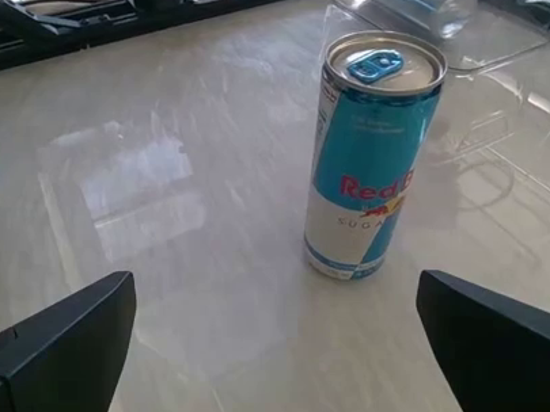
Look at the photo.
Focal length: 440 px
### Estimate the camera's range to the pale blue can at <368, 160>.
[1] 56 mm [2] 107 mm [3] 203 mm
3

### Given point <33, 46> and point <499, 269>, return the one closer to the camera.
[1] point <33, 46> [2] point <499, 269>
2

### How do point <376, 84> and point <258, 77> compare, which is closer to the camera?
[1] point <258, 77> [2] point <376, 84>
2

### Quick check: how far is the pale blue can at <368, 160> from point <33, 46>?
[1] 415 mm [2] 710 mm
1

### As seen in the photo, which lies farther from the camera: point <338, 11> or point <499, 370>?
[1] point <338, 11> [2] point <499, 370>
1

### How far does point <281, 67> lie from the point of view of this shot?
[1] 262 mm [2] 1393 mm [3] 798 mm [4] 457 mm
4

